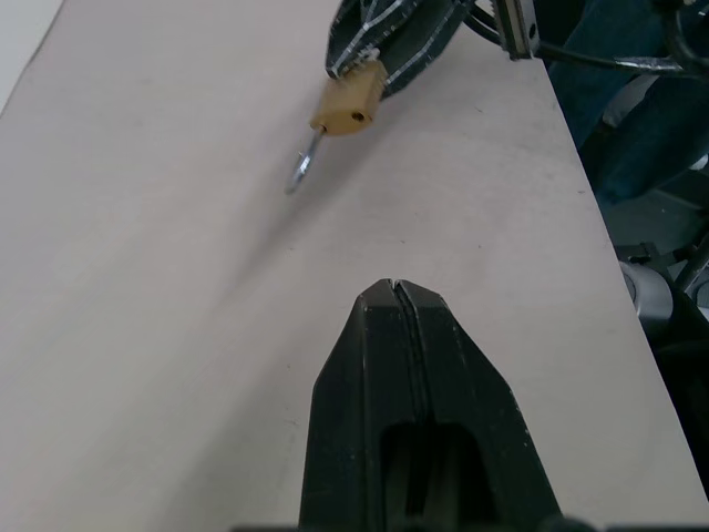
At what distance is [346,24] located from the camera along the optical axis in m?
0.15

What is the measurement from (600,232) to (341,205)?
172mm

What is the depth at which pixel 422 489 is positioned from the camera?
0.212 feet

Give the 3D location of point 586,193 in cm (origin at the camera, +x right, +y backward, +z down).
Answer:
(16.0, -30.1, -5.1)

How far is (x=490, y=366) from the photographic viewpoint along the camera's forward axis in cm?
6.8

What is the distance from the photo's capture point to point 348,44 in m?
0.15

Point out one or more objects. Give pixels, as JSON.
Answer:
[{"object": "shackle", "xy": [300, 169]}]

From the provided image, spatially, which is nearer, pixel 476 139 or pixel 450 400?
pixel 450 400

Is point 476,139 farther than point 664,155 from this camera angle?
No

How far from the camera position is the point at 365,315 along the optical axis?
0.248ft

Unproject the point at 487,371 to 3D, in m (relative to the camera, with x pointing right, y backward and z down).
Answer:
(0.020, -0.067, 0.016)

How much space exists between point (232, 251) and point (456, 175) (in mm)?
150

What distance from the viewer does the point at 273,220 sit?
24.5 centimetres

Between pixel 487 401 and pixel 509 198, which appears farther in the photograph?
pixel 509 198

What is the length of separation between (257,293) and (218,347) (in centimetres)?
3.3

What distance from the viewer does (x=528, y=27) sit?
0.604 ft

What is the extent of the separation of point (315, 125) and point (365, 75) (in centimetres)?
2.5

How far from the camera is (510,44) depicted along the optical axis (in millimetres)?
194
